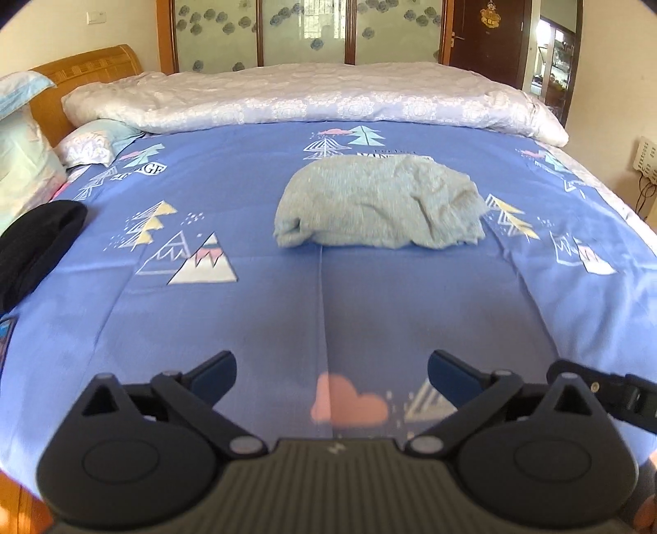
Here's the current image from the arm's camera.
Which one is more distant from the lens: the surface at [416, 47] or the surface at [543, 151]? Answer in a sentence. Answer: That would be the surface at [416, 47].
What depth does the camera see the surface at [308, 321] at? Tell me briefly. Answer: Approximately 28 centimeters.
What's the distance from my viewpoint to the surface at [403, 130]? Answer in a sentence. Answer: I'd estimate 72 centimeters.
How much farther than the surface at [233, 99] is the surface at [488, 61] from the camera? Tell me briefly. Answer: 106 centimeters more distance.
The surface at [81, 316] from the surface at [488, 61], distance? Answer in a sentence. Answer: That's roughly 291 centimeters.
